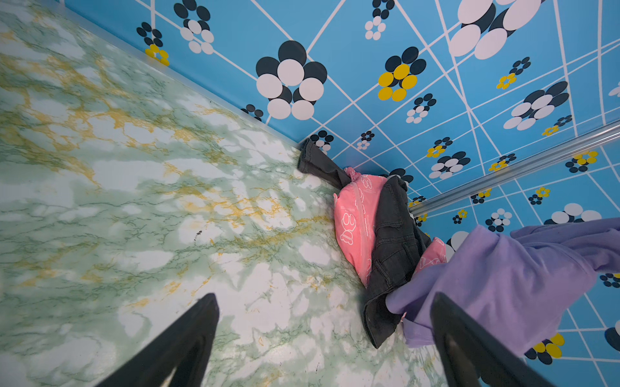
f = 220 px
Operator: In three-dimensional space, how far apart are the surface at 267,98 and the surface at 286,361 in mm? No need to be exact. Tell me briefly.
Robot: Best guess: 474 mm.
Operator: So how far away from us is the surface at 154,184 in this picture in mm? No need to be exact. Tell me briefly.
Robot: Roughly 311 mm.
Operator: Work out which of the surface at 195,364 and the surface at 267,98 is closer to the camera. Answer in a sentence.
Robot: The surface at 195,364 is the nearer one.
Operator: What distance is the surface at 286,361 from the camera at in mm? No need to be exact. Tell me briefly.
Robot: 337 mm or so.
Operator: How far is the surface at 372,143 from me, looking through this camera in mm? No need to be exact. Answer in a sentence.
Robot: The depth is 636 mm.
